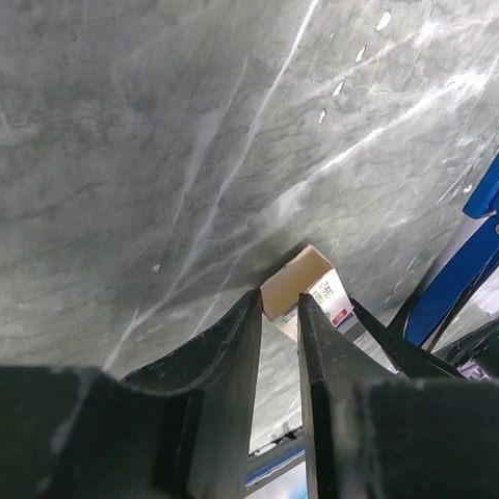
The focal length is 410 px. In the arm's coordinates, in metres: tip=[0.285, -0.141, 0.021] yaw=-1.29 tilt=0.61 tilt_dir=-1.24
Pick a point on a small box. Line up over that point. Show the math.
Small box: at (310, 272)
Going straight down, the gripper lands at: (275, 294)
Gap right in the picture ≈ 0.015 m
Gap up in the picture ≈ 0.004 m
Picture right, in the arm's axes = (cos(yaw), sin(yaw)) = (cos(-1.29), sin(-1.29)) = (0.277, -0.961)
Picture up, in the arm's axes = (-sin(yaw), cos(yaw)) = (0.961, 0.277)
Move = gap right · picture right + gap up · picture up = 0.015 · (0.277, -0.961) + 0.004 · (0.961, 0.277) = (0.008, -0.013) m
Target = tip + move = (0.285, -0.141) + (0.008, -0.013) = (0.293, -0.154) m
Length of the move = √(0.008² + (-0.013)²) = 0.015 m
Lined up already (within 0.02 m)? 0.015 < 0.02, so yes
